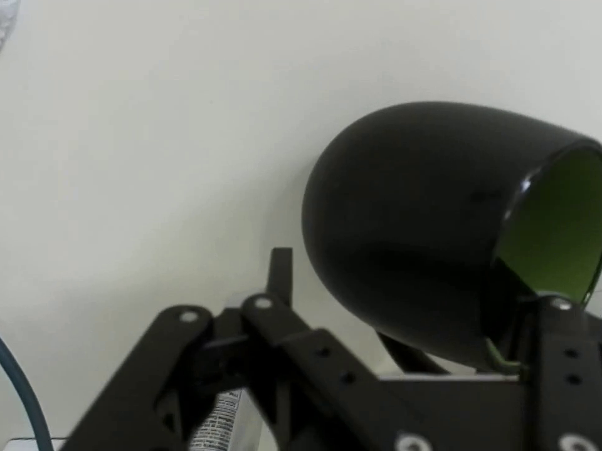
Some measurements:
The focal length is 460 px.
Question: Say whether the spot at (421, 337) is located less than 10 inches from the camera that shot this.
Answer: Yep

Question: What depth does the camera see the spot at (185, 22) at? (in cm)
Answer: 22.8

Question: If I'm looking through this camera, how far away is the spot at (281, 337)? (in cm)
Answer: 10.4

